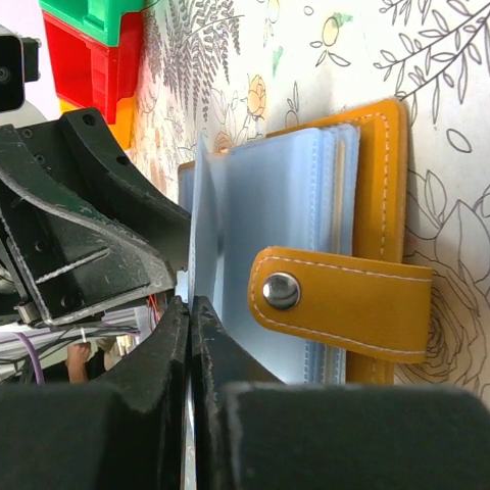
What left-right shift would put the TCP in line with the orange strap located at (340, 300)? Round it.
Maybe 4 centimetres to the right.
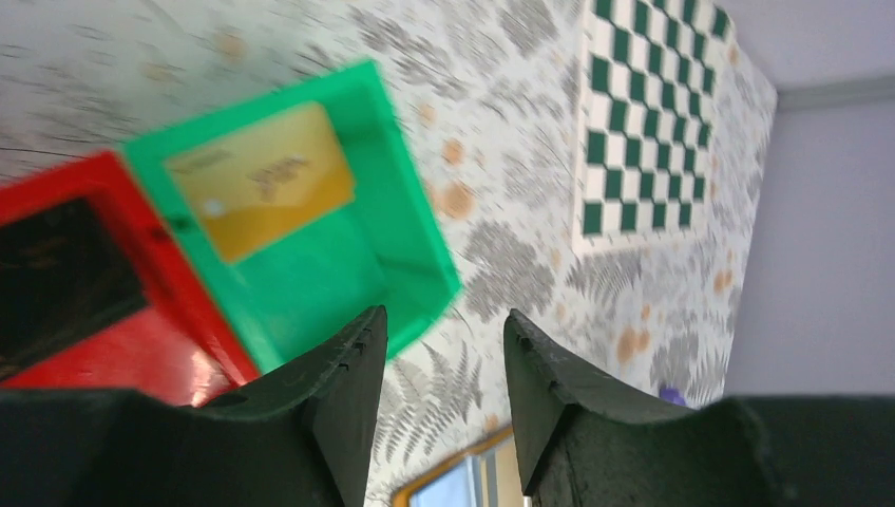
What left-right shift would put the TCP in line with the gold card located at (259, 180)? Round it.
Maybe 10 centimetres to the left.
